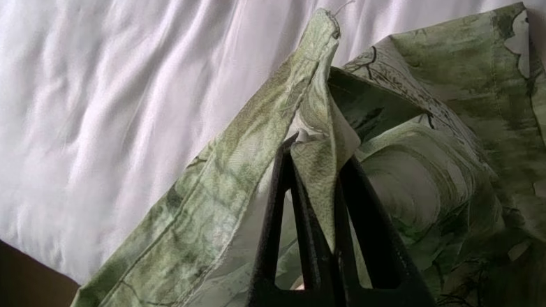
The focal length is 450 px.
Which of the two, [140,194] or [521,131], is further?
[140,194]

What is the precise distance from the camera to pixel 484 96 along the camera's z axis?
32.1cm

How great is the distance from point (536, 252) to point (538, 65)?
0.131 metres

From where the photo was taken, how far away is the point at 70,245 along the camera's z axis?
1.577 ft

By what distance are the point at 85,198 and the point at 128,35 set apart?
0.560 ft

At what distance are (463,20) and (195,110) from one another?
230mm

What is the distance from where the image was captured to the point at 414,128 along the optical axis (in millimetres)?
185

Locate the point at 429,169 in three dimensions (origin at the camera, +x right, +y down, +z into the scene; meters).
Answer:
(0.062, 0.006, 0.177)

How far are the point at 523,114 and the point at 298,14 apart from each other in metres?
0.186

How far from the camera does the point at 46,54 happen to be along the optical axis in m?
0.460

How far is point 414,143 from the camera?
7.11 inches

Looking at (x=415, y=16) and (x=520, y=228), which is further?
(x=415, y=16)

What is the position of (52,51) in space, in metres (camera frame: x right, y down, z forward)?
(-0.221, -0.103, 0.457)

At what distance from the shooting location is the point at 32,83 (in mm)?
469

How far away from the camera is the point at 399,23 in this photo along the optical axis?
13.51 inches

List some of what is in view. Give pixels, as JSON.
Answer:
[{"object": "shirt", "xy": [221, 207]}]

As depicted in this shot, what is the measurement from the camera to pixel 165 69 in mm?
415

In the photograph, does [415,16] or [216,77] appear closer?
[415,16]
